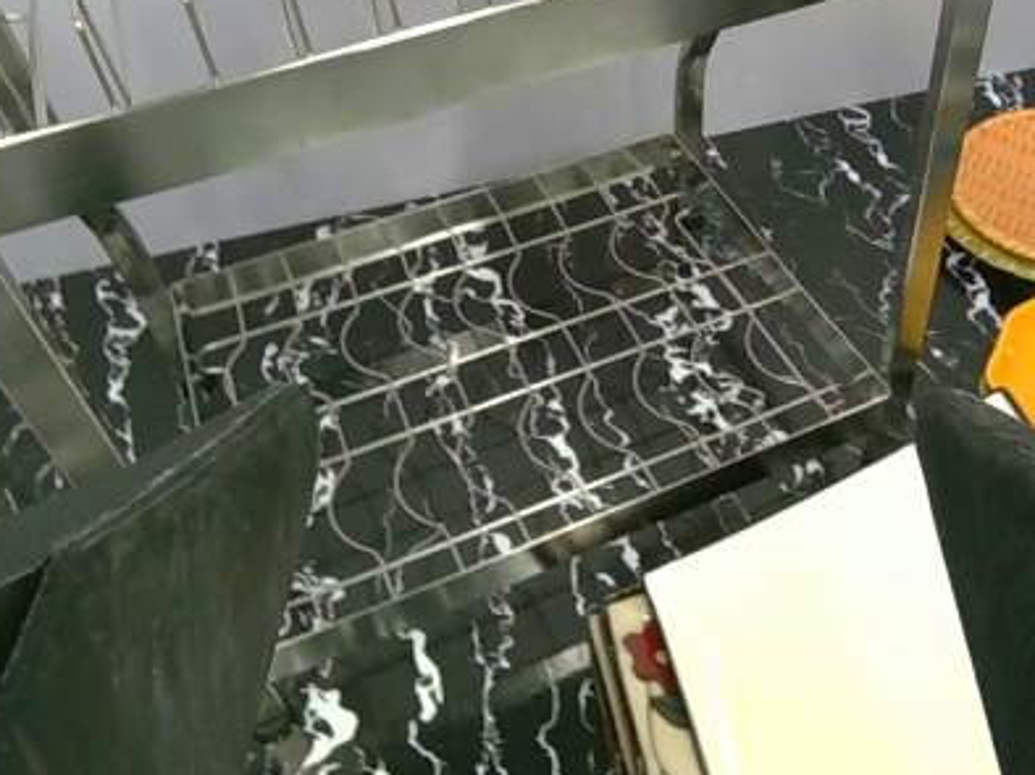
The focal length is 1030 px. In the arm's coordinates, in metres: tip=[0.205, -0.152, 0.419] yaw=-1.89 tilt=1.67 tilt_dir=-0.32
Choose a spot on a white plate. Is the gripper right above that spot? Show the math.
White plate: pixel (813, 631)
Going straight down, the gripper lands: below the image
Gap right in the image ≈ 0.080 m
Gap up in the image ≈ 0.163 m
Image right, in the arm's axes = (cos(yaw), sin(yaw)) = (cos(-1.89), sin(-1.89)) = (-0.314, -0.949)
Image up, in the arm's axes = (-sin(yaw), cos(yaw)) = (0.949, -0.314)
Move = gap right * image right + gap up * image up = 0.080 * (-0.314, -0.949) + 0.163 * (0.949, -0.314) = (0.130, -0.127) m
Target = tip + move = (0.205, -0.152) + (0.130, -0.127) = (0.335, -0.279) m
Length of the move = sqrt(0.130^2 + (-0.127)^2) = 0.182 m
Lined up (within 0.02 m)? 0.182 >= 0.02, so no
